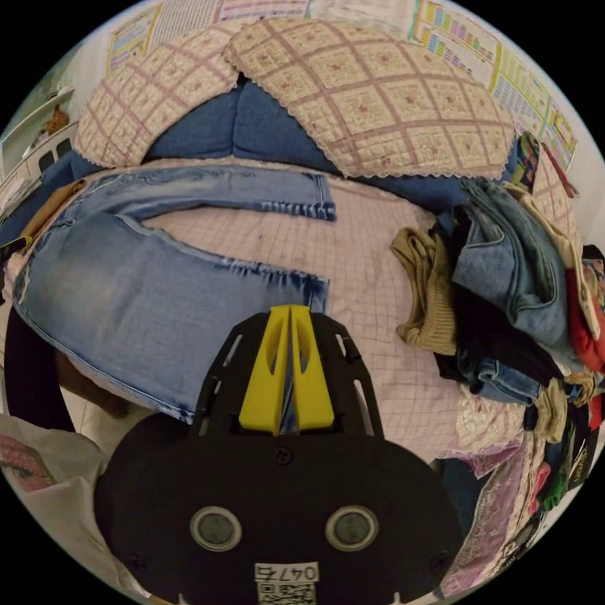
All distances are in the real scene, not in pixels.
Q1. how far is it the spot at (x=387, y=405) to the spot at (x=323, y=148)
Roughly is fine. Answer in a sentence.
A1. Going straight from the spot at (x=387, y=405) to the spot at (x=323, y=148) covers 0.55 m.

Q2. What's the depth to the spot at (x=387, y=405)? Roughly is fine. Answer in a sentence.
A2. The camera is separated from the spot at (x=387, y=405) by 0.19 m.

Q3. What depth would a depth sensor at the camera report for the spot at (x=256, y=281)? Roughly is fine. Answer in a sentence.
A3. The camera is separated from the spot at (x=256, y=281) by 0.24 m.

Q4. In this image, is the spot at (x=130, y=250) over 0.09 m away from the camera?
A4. yes

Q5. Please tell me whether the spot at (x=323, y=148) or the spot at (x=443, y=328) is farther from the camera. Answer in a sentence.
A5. Measured from the camera, the farther of the spot at (x=323, y=148) and the spot at (x=443, y=328) is the spot at (x=323, y=148).

